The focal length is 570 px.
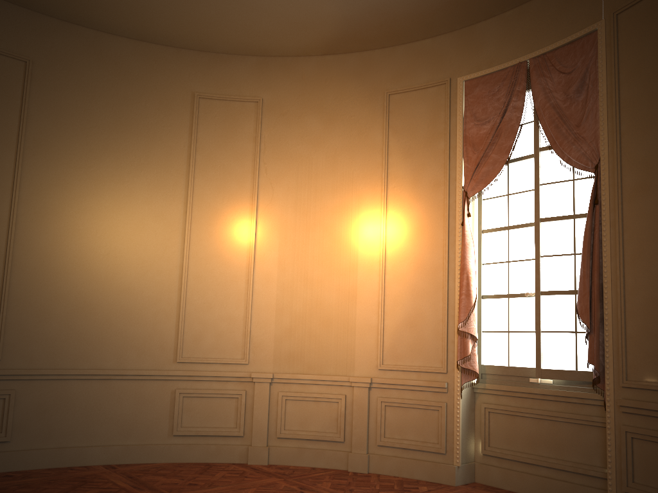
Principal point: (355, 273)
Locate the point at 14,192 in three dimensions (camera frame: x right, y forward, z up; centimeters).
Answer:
(-311, 520, 74)

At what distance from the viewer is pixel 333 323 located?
5.71 metres

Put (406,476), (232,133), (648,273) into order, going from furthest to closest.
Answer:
(232,133), (406,476), (648,273)

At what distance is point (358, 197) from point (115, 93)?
2666 millimetres

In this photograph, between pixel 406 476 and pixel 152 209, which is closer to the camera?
pixel 406 476

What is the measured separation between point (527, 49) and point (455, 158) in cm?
112

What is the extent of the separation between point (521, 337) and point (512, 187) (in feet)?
4.49

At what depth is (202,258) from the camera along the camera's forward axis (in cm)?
585

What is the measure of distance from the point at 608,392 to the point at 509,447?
1.19 meters

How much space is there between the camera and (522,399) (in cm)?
490

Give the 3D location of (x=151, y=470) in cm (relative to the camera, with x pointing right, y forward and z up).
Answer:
(-186, 519, -181)

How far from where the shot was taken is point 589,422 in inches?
175

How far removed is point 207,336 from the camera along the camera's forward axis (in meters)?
5.77

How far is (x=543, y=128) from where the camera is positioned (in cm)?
482

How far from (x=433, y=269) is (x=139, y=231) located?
2953mm

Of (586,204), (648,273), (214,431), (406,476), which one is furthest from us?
(214,431)

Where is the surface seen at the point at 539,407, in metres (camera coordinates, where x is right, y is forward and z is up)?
(1.55, 4.78, -1.14)

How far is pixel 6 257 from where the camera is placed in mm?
5124

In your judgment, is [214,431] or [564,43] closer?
[564,43]

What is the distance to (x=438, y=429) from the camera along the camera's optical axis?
5154 millimetres

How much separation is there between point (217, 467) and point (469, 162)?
373 cm

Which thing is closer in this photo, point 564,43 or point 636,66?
point 636,66

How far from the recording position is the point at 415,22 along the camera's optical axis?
5.42 metres
